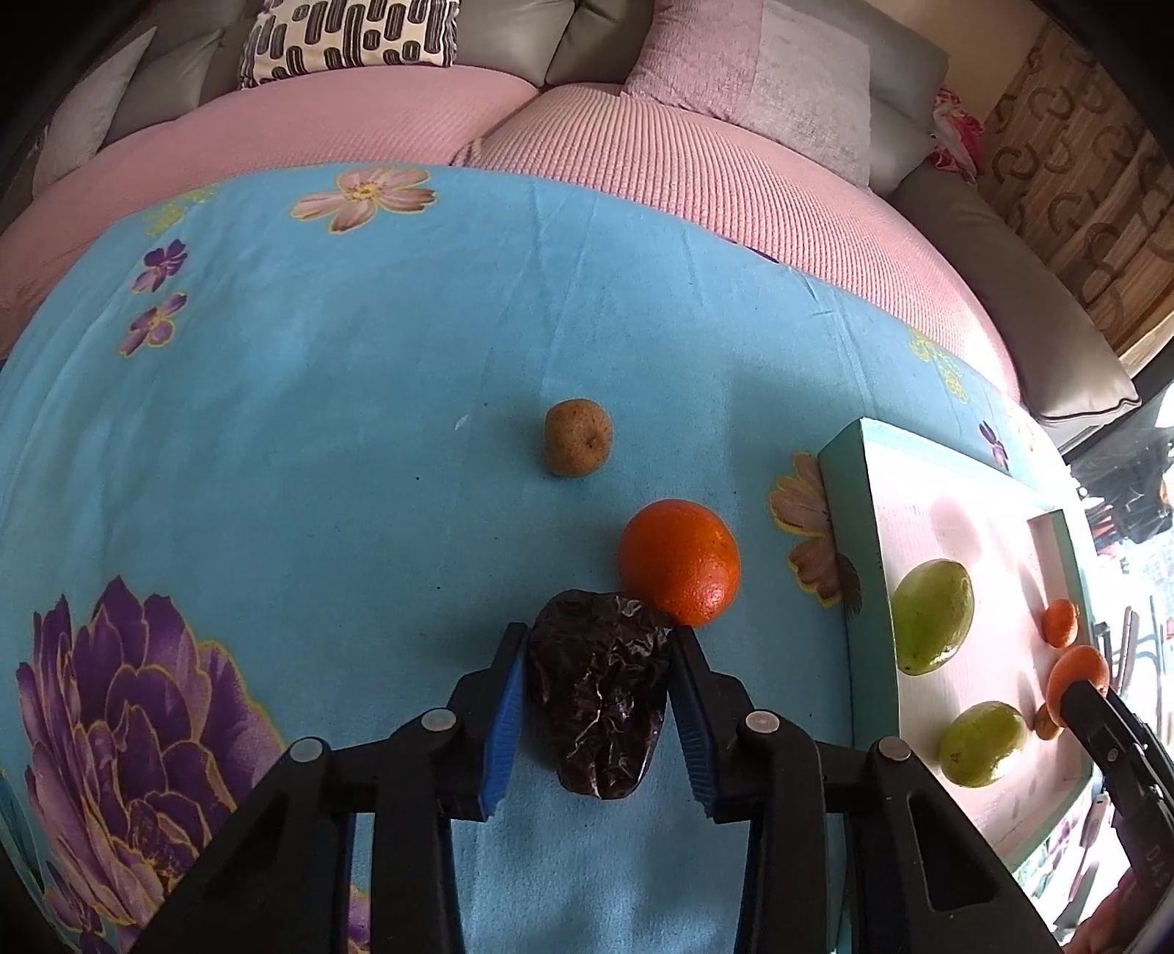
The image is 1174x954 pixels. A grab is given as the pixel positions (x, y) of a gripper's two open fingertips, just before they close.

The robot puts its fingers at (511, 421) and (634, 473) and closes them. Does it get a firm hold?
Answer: Yes

